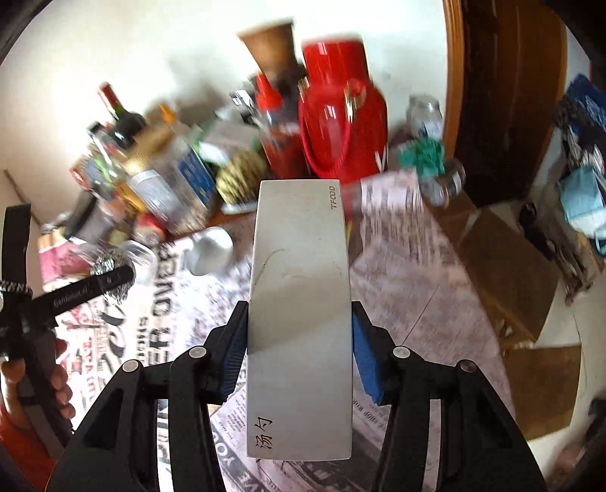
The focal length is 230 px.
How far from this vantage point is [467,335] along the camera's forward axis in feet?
0.583

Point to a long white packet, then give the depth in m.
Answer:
[299,303], 0.111 m

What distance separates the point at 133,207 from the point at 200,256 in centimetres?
22.1

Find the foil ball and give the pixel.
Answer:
(117, 293)

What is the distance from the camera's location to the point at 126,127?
314 millimetres

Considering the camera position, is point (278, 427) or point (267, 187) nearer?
point (278, 427)

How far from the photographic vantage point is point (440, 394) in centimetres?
6.0

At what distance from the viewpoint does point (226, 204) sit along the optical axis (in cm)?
37.0

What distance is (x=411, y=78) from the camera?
0.461 meters

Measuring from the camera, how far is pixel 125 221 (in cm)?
35.8

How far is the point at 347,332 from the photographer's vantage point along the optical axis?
0.105 meters

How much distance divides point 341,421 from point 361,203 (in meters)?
0.267

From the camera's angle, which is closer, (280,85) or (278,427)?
(278,427)

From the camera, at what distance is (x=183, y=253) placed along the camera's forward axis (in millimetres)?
334

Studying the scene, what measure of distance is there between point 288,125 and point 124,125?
32.6cm

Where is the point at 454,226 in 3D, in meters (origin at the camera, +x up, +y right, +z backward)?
(0.063, 0.431, -0.525)

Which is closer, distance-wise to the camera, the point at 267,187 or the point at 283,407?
the point at 283,407

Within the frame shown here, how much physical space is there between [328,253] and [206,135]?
0.391 metres

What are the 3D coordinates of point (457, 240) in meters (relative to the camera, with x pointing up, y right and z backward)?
(0.025, 0.421, -0.502)

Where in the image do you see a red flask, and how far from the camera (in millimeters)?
[341, 114], 221 millimeters
